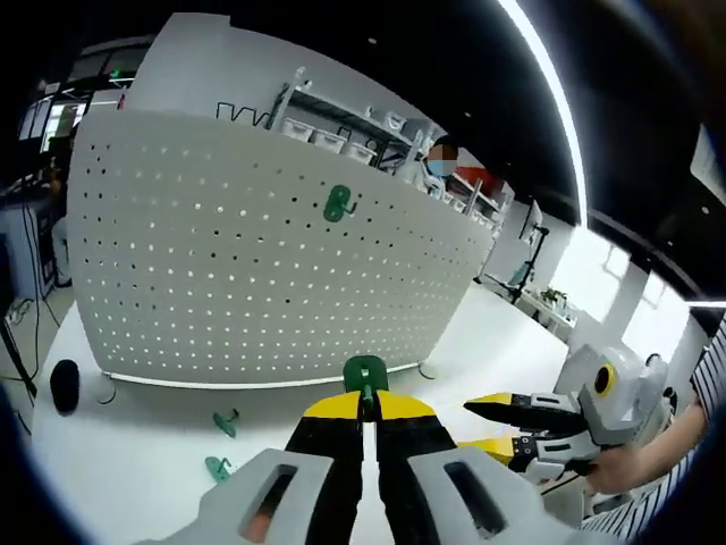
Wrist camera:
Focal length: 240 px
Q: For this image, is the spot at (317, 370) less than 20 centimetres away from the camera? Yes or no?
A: No.
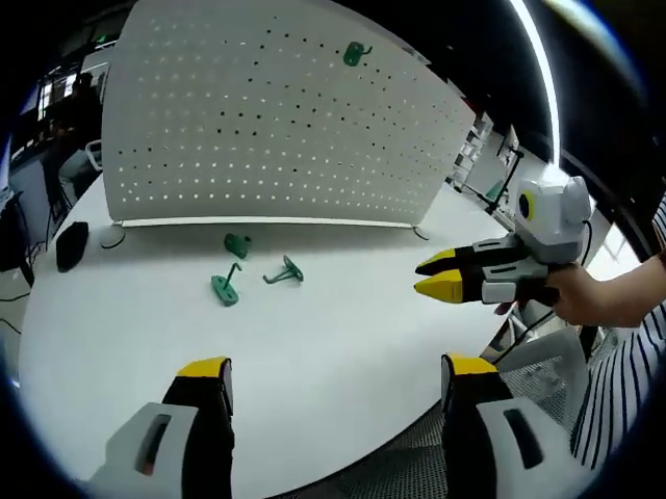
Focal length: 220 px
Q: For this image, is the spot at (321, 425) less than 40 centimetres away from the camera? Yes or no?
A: Yes.
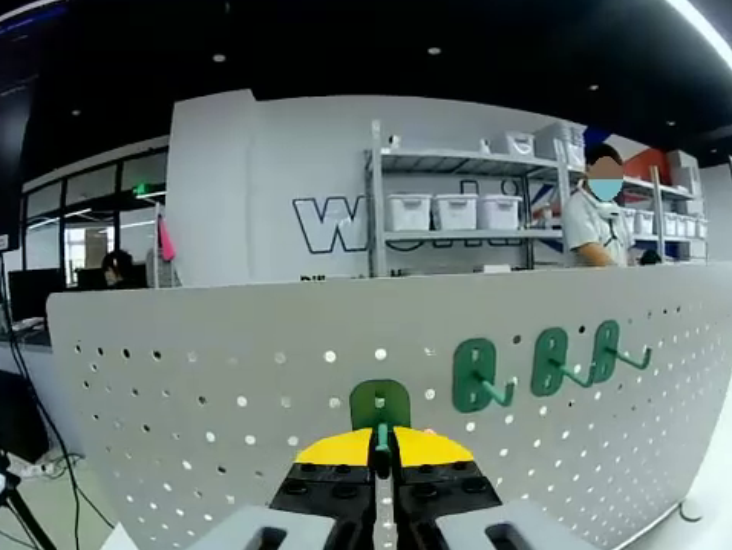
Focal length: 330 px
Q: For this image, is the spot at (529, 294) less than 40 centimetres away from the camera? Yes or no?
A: Yes.
